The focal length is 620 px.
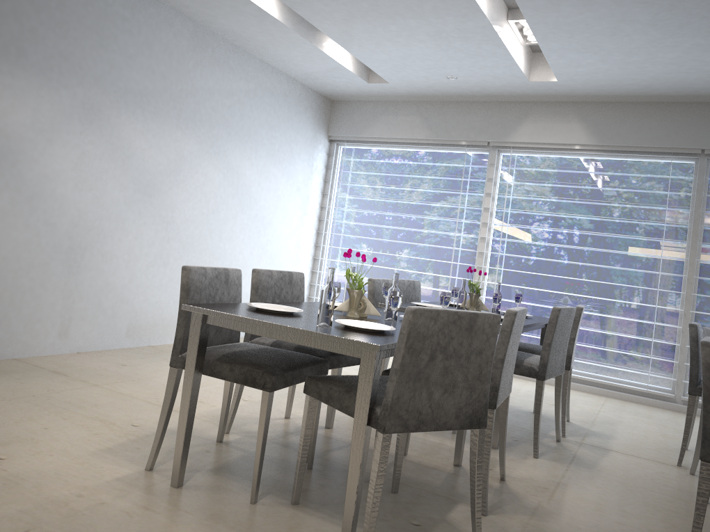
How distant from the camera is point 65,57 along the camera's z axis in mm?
3702

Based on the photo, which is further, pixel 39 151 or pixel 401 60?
pixel 401 60

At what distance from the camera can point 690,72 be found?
14.2 feet

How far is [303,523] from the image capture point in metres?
2.07

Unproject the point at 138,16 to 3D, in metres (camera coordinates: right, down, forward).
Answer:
(-1.50, -1.72, 4.13)

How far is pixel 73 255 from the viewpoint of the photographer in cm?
398

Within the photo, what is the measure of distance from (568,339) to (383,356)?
188 cm

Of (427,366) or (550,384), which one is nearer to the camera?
(427,366)

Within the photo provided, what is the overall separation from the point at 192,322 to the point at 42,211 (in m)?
2.10

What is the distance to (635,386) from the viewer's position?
17.1 ft

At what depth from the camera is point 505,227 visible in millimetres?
5801

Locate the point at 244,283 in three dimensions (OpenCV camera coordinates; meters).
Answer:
(-1.00, 0.15, 5.62)

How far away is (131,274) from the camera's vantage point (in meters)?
4.43

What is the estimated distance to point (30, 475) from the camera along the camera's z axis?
2.15 metres

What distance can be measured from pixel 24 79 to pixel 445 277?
13.0 feet

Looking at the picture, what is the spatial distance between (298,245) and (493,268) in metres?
1.97

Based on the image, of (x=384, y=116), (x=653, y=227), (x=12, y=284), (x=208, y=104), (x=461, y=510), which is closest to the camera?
(x=461, y=510)

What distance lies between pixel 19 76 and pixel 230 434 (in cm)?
238

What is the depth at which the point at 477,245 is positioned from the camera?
19.4 ft

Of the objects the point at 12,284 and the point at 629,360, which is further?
the point at 629,360

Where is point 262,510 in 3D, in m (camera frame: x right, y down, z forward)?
(-0.31, 0.81, 2.13)

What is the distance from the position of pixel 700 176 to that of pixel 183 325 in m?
4.49

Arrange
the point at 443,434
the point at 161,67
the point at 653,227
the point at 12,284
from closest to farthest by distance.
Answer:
the point at 443,434 < the point at 12,284 < the point at 161,67 < the point at 653,227
